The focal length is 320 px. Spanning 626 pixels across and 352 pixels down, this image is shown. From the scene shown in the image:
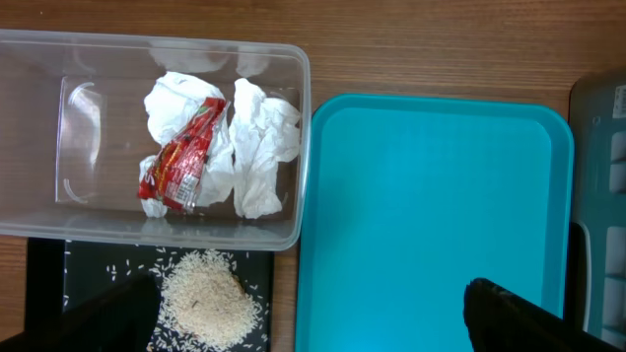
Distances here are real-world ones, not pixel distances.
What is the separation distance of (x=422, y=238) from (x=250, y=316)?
22.3cm

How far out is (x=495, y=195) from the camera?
0.376m

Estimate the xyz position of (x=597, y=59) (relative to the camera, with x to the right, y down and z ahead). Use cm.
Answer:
(33.9, -13.8, 37.7)

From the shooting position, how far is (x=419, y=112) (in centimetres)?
37.7

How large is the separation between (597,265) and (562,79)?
0.705 ft

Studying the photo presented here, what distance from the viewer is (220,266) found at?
1.243 feet

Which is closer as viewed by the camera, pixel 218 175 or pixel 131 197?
pixel 218 175

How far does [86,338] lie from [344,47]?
37.8 cm

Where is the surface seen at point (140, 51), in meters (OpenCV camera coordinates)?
(-0.167, -0.120, 0.308)

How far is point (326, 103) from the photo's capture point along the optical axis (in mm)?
370

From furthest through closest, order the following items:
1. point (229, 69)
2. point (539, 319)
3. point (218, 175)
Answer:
point (218, 175) → point (229, 69) → point (539, 319)

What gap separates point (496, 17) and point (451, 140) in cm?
15.8

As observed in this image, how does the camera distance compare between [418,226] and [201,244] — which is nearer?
[201,244]

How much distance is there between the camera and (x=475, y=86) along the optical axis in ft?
1.245

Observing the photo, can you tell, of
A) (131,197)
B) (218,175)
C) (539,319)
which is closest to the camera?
(539,319)

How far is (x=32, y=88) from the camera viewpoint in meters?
0.353

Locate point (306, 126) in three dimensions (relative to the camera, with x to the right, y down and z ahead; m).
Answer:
(-0.006, -0.044, 0.286)

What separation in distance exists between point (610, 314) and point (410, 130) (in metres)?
0.274

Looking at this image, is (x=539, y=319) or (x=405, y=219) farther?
(x=405, y=219)

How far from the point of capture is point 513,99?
37.9cm

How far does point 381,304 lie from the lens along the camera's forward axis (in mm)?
379

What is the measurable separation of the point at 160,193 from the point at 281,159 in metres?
0.134

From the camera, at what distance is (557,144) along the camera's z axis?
369 mm
